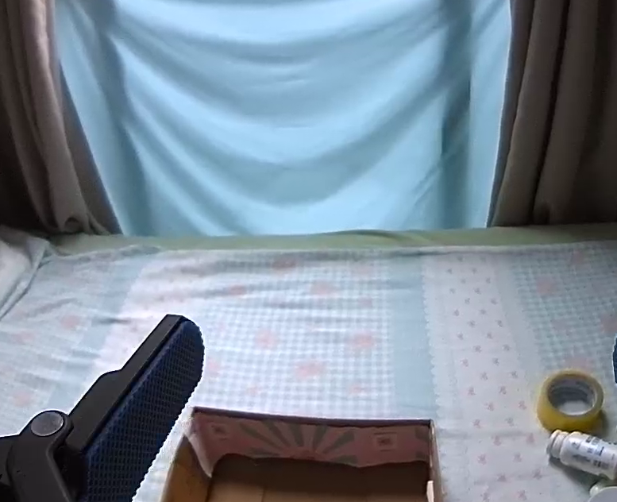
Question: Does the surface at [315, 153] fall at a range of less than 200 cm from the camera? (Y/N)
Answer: Y

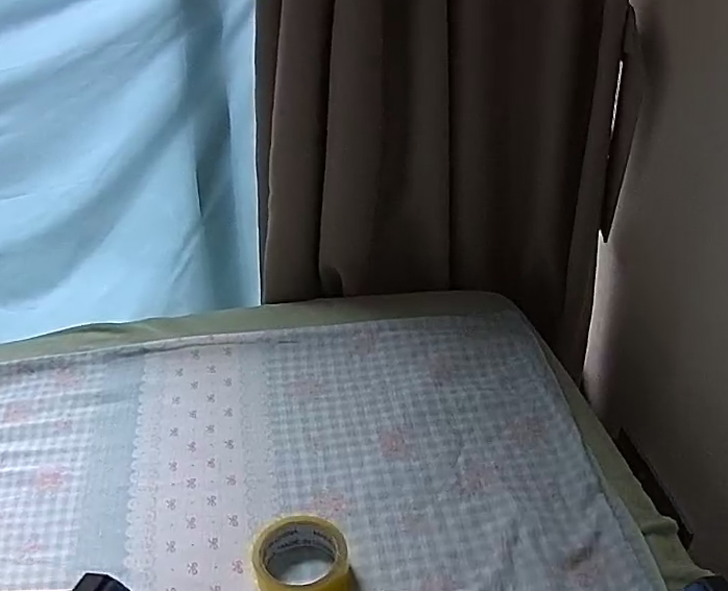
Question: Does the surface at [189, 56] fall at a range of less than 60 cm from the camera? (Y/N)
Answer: N

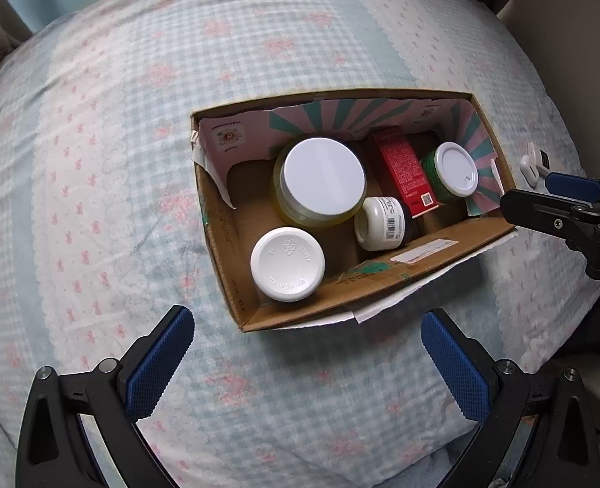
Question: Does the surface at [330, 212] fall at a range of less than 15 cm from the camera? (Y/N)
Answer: N

